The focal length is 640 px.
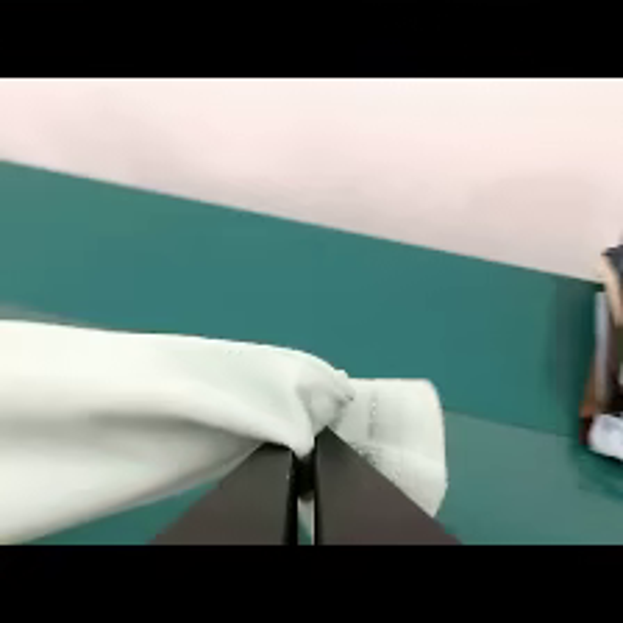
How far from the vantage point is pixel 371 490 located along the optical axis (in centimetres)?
12.4

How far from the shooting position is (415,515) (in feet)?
0.370

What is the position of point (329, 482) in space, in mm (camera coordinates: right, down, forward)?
(12, 28, 132)

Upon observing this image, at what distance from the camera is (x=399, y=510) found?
115 mm

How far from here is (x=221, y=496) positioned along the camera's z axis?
0.121m

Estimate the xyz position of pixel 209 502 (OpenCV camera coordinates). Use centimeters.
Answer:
(-1.1, 2.9, 12.0)

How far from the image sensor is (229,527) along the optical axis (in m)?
0.108

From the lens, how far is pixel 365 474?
0.436ft

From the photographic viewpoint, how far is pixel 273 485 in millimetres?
127

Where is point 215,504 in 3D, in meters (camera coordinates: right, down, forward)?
(-0.010, 0.030, 0.118)

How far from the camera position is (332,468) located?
0.450 feet

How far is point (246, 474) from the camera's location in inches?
5.17
